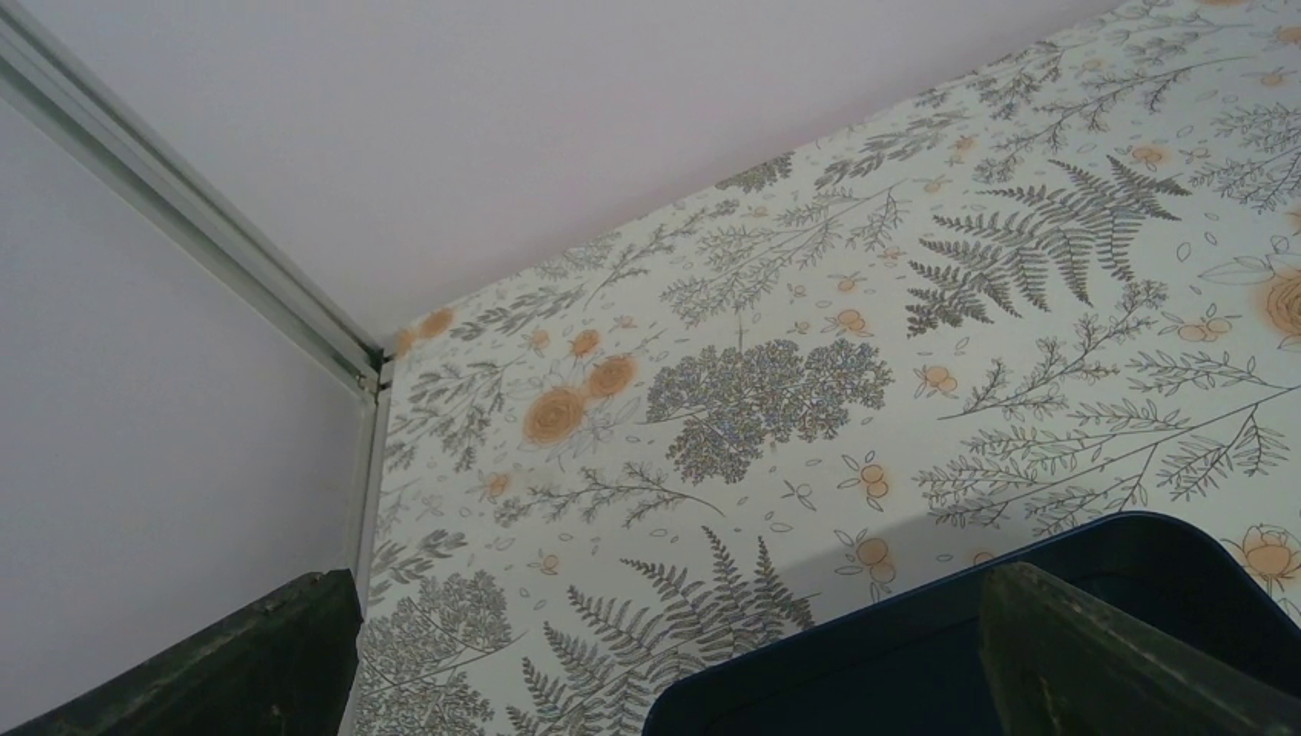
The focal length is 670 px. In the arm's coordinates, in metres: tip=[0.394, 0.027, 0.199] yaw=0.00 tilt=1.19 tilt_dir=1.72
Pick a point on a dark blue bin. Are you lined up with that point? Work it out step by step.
Dark blue bin: at (878, 673)
Where the gripper would land if it went straight down: below the image
Offset right in the image ≈ 0.016 m
Offset up in the image ≈ 0.041 m
Image right, in the arm's axes = (cos(yaw), sin(yaw)) = (cos(0.00), sin(0.00)) = (1.000, 0.000)
Image up, in the arm's axes = (-sin(yaw), cos(yaw)) = (0.000, 1.000)
Move = offset right × image right + offset up × image up = 0.016 × (1.000, 0.000) + 0.041 × (0.000, 1.000) = (0.016, 0.041) m
Target = tip + move = (0.394, 0.027) + (0.016, 0.041) = (0.410, 0.068) m
Distance to move = √(0.016² + 0.041²) = 0.044 m
Lined up (within 0.02 m)? 0.044 ≥ 0.02, so no
